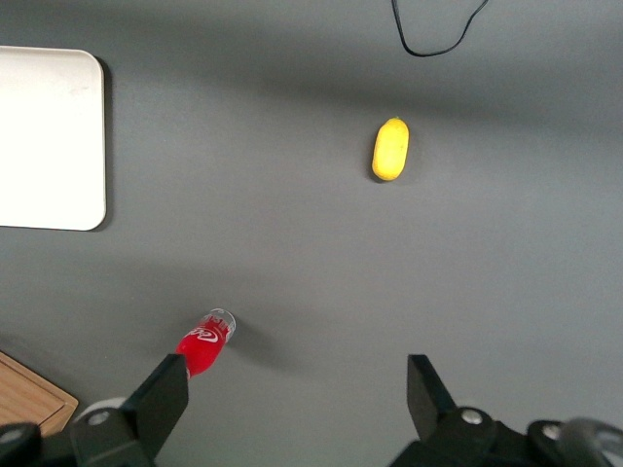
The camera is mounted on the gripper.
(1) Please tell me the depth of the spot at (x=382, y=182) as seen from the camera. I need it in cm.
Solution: 56.5 centimeters
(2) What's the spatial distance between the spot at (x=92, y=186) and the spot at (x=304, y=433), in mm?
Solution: 504 millimeters
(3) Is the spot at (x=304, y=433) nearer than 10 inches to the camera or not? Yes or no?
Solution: no
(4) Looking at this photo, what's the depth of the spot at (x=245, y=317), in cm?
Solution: 59.6 centimeters
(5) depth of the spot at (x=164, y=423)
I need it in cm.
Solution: 12.4 centimeters
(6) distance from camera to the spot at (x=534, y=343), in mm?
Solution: 613 millimeters
